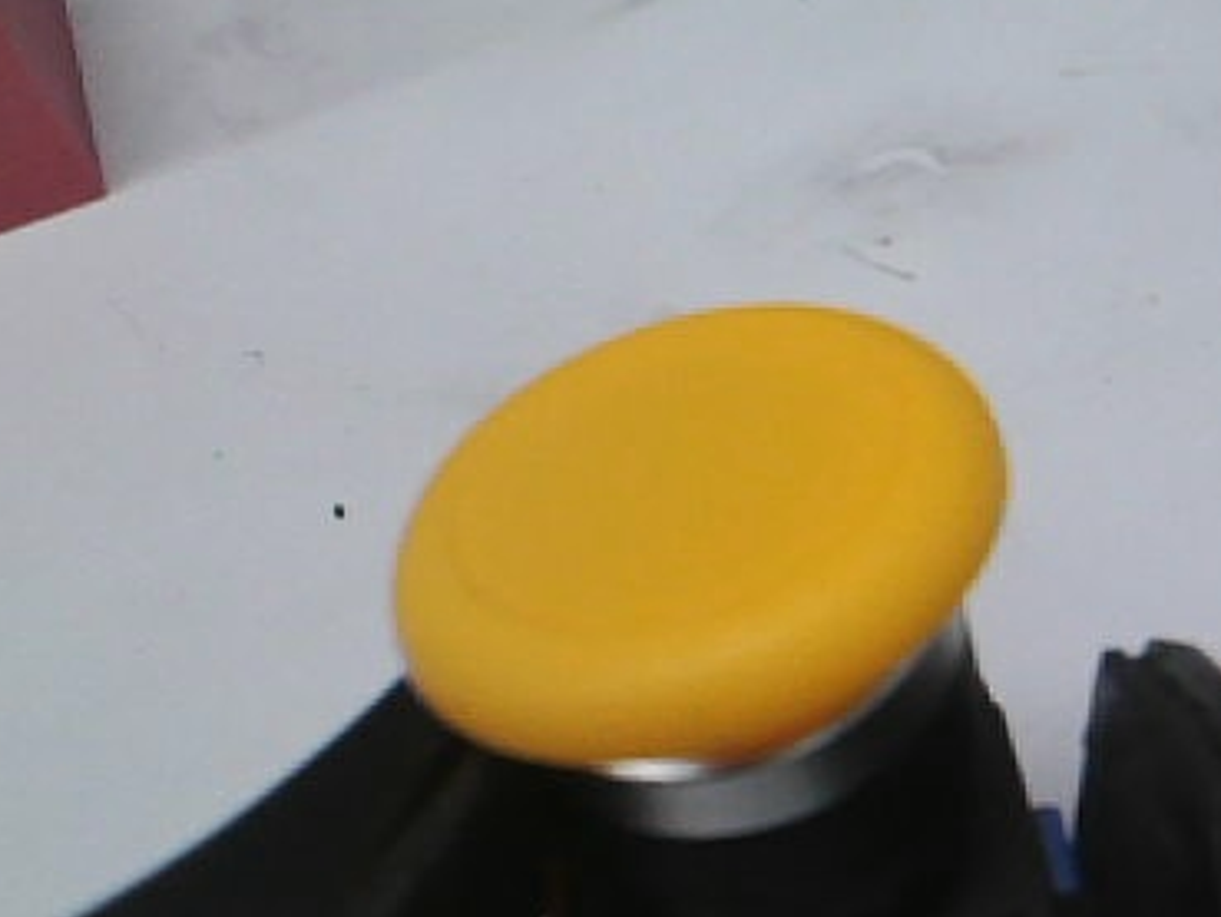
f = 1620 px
I need the width of the yellow cap at (689, 547). Round it.
0.04 m
If I'm looking through this camera, how far away is the yellow cap at (689, 547)? Round it.
0.10 m
